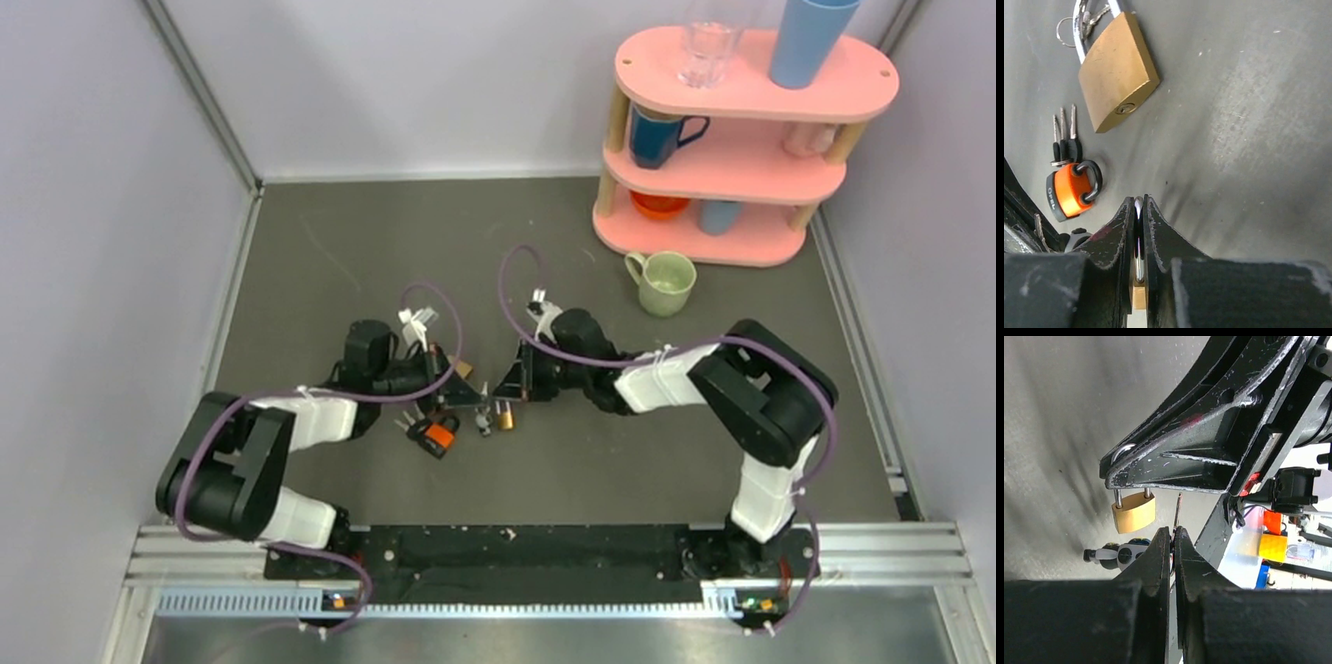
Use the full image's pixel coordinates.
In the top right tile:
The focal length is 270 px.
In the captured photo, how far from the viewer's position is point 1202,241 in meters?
0.155

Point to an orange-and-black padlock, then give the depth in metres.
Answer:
[1072, 189], 0.219 metres

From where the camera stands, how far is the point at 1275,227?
0.126 m

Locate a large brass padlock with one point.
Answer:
(1117, 72)

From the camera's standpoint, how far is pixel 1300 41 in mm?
110

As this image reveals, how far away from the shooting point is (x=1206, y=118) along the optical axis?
0.472 ft

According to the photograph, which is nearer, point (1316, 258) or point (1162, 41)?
point (1316, 258)

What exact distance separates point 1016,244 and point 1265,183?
124mm

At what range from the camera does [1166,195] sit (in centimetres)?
17.1

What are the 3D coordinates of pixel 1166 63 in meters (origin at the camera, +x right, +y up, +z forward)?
(-0.001, 0.059, 0.158)

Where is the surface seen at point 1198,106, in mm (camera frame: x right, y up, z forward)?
(16, 31, 146)

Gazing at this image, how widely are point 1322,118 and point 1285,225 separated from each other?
0.157ft

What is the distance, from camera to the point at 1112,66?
0.166m

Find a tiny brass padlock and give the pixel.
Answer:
[1139, 299]

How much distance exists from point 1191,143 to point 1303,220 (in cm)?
6.7

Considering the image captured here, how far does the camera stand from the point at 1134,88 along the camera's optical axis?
15.6 centimetres

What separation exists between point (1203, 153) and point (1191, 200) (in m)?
0.029

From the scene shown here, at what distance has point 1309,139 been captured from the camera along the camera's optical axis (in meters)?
0.112

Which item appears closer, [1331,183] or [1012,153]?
[1331,183]

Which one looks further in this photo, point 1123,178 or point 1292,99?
point 1123,178
